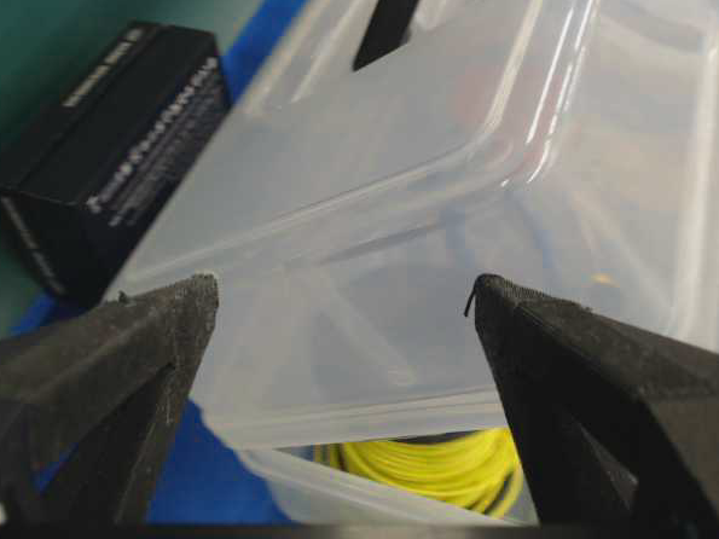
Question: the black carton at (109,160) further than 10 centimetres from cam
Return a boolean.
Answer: true

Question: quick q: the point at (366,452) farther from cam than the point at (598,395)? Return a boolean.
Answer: true

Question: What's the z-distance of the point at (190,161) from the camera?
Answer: 39.9 centimetres

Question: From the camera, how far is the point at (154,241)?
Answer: 36.1 centimetres

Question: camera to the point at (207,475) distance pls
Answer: 34.7 centimetres

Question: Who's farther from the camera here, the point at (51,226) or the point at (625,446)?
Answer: the point at (51,226)

